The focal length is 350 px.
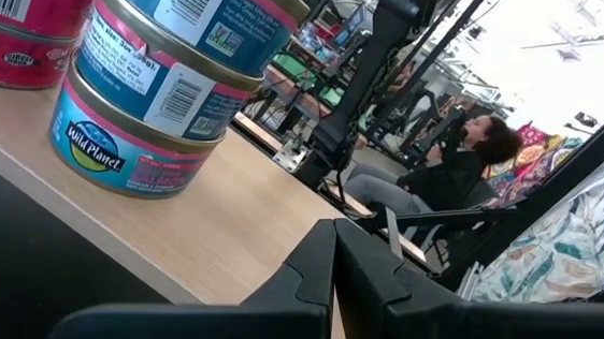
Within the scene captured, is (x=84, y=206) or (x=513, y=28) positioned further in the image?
(x=513, y=28)

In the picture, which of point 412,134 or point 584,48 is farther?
point 584,48

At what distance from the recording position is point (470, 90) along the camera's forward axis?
416.9 centimetres

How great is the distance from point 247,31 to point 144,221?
0.110 m

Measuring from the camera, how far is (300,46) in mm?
2335

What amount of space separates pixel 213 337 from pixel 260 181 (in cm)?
26.0

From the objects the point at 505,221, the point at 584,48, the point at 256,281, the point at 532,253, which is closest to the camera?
the point at 256,281

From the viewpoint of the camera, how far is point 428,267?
28.89 inches

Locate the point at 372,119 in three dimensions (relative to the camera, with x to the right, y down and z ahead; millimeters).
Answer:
(409, -290, 2028)

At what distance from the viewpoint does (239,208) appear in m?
0.242

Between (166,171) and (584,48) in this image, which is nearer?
(166,171)

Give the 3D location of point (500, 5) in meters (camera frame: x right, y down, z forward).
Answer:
(2.263, -1.871, 3.952)

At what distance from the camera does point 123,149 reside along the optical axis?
17.1cm

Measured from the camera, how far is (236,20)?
0.146 meters

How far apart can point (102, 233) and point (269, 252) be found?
3.81 inches

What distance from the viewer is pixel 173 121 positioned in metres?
0.167

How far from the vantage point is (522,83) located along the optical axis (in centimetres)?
387.4

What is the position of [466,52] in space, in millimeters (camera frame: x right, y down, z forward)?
(1966, -1403, 4135)

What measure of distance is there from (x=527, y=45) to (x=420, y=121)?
8.491 ft

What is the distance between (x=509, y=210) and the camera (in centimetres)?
63.7

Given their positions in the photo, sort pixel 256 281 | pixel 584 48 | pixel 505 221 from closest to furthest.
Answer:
pixel 256 281 → pixel 505 221 → pixel 584 48

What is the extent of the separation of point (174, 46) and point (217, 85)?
0.081ft

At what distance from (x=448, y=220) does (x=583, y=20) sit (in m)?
4.350
